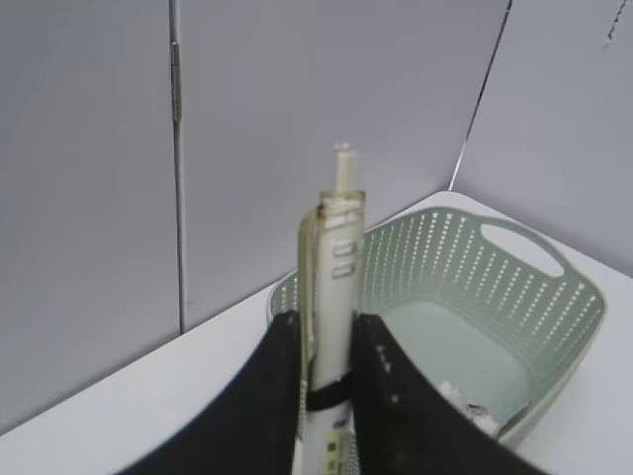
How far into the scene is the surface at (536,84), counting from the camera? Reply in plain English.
The camera is separated from the surface at (536,84) by 0.532 m.
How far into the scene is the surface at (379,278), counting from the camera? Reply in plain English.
The camera is separated from the surface at (379,278) by 0.391 m.
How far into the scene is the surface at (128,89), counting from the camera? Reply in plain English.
The camera is separated from the surface at (128,89) by 0.256 m.
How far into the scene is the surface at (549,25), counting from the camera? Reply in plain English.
The camera is separated from the surface at (549,25) by 0.507 m.
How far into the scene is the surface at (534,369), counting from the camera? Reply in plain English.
The camera is separated from the surface at (534,369) by 0.376 m.
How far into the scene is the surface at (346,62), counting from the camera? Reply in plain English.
The camera is separated from the surface at (346,62) by 0.373 m.
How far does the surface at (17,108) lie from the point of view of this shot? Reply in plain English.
The surface at (17,108) sits 0.222 m from the camera.
